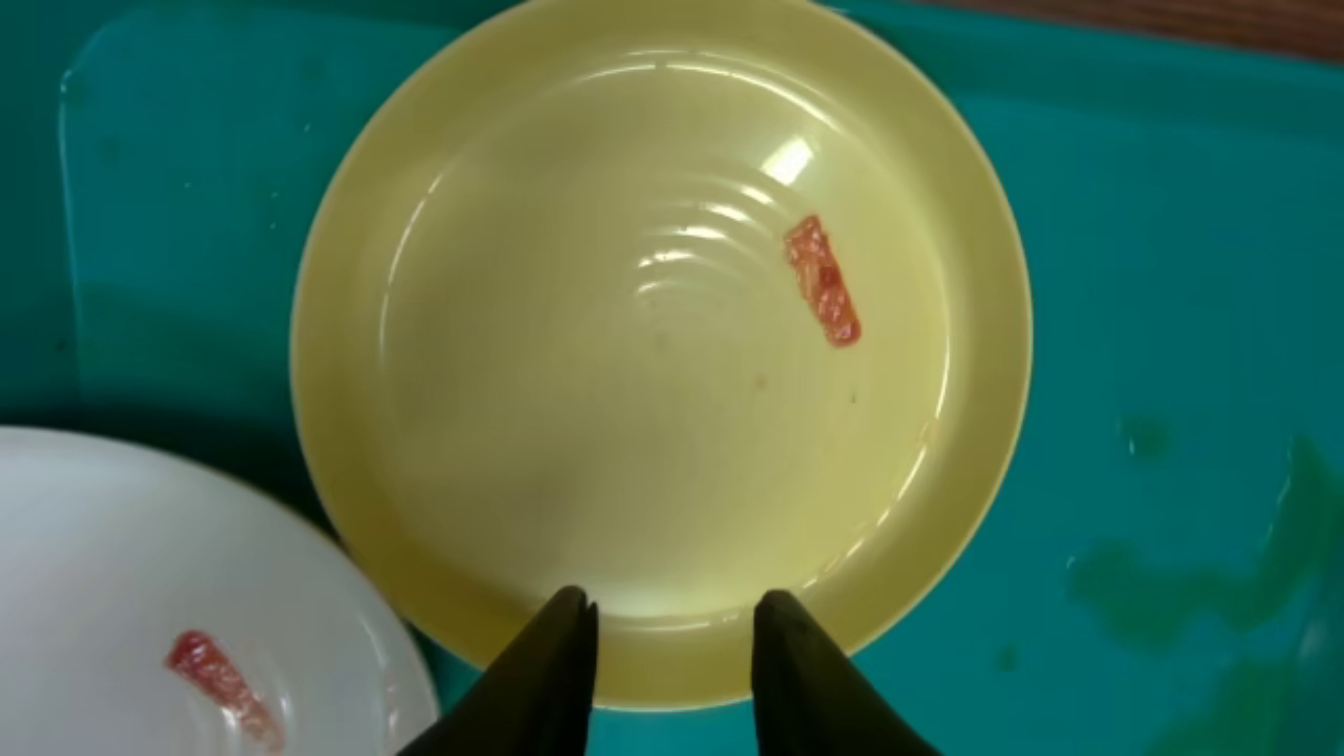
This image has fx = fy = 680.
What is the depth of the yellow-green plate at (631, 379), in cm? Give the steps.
Actual span ≈ 19.1 cm
Edges: (290, 354), (1030, 354)
Apparent span = 1030 − 290 = 740 px
Distance = focal length × actual span ÷ apparent span = 680 × 19.1 ÷ 740 = 17.6 cm
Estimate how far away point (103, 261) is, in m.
0.170
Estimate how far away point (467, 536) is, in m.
0.192
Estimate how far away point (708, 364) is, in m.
0.195
